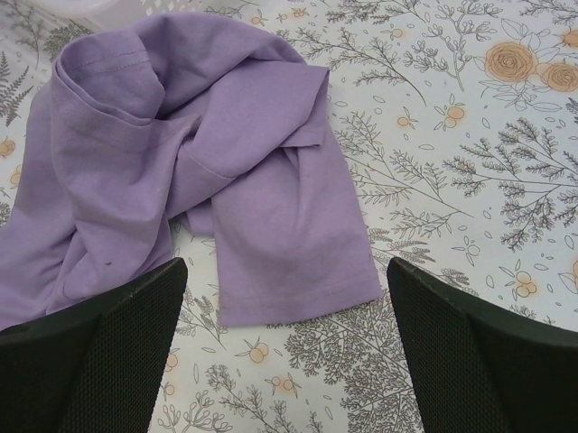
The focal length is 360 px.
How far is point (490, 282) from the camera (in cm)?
24.8
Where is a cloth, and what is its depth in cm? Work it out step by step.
Location: (187, 116)
Opposite edges: (22, 172), (346, 167)
Apparent span = sqrt((346 - 22)^2 + (172 - 167)^2) = 324 px
Physical span ≈ 24.0 cm
Distance from the camera = focal length * physical span / apparent span = 360 * 24.0 / 324 = 26.7 cm
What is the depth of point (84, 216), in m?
0.244
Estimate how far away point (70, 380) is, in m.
0.072
